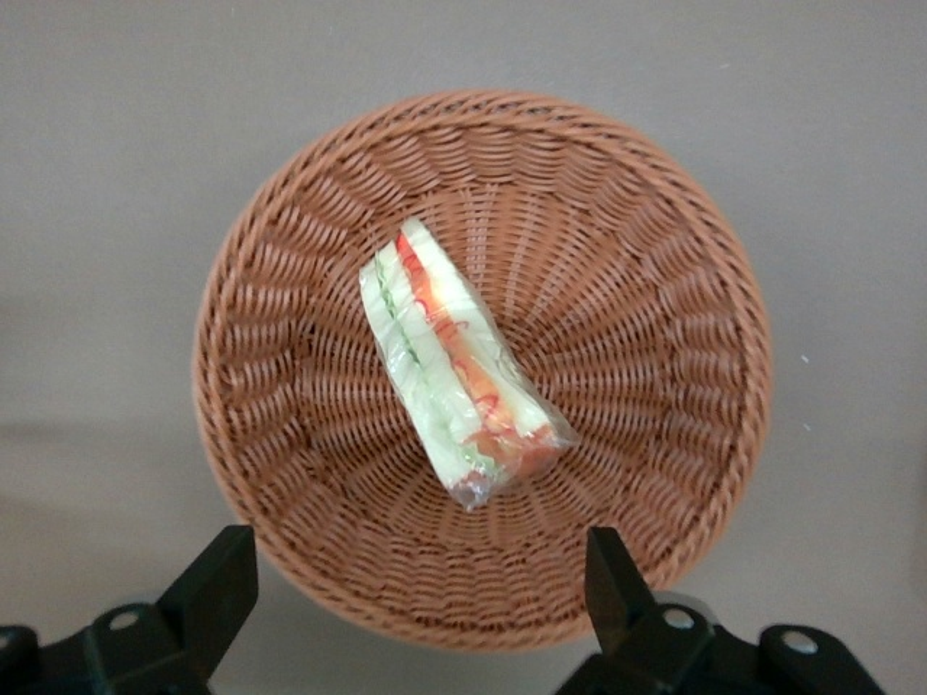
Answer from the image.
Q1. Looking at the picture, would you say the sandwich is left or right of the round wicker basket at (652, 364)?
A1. Left.

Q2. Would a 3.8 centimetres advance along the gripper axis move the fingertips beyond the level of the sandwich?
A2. No.

